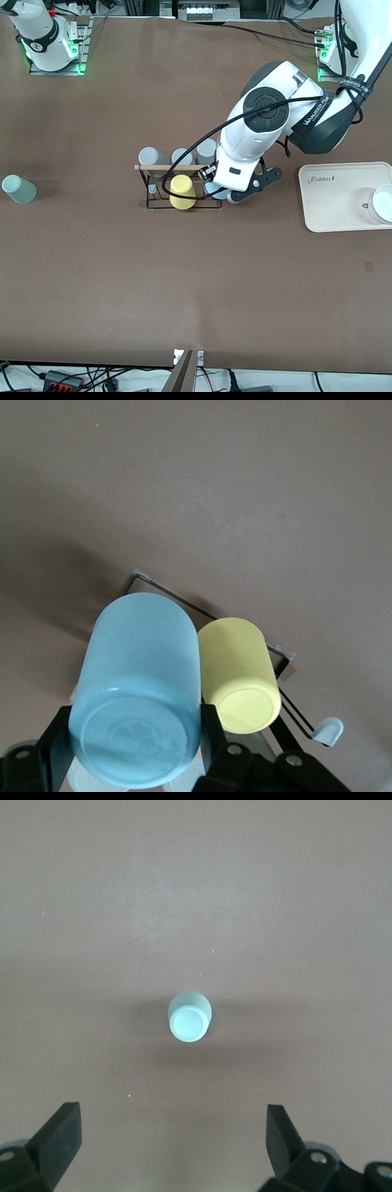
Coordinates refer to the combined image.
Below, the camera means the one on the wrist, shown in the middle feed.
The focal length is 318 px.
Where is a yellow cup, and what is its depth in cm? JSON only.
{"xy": [242, 674], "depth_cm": 25.4}
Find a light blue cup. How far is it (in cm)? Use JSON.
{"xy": [140, 702], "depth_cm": 12.5}
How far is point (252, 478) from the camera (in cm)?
35.2
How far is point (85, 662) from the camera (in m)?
0.17
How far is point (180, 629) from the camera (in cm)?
17.9
